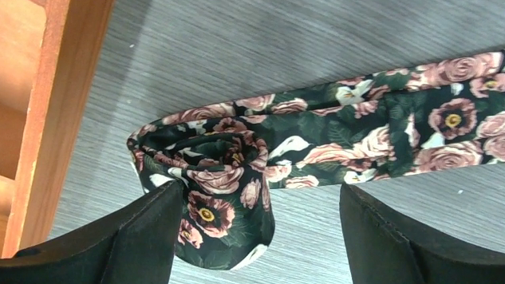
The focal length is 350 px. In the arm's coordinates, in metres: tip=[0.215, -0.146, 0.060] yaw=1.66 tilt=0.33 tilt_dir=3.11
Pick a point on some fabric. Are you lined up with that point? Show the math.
Fabric: pixel (501, 107)
Going straight down, the gripper lands at: (259, 185)
Offset right in the image ≈ 0.123 m
Offset up in the image ≈ 0.021 m
Image right, in the arm's axes = (cos(yaw), sin(yaw)) = (cos(1.66), sin(1.66)) = (-0.089, 0.996)
Image up, in the arm's axes = (-sin(yaw), cos(yaw)) = (-0.996, -0.089)
Move = offset right × image right + offset up × image up = 0.123 × (-0.089, 0.996) + 0.021 × (-0.996, -0.089) = (-0.032, 0.121) m
Goal = tip + move = (0.215, -0.146) + (-0.032, 0.121) = (0.183, -0.025) m
Distance to move = √((-0.032)² + 0.121²) = 0.125 m
Lined up (within 0.02 m)? 0.125 ≥ 0.02, so no
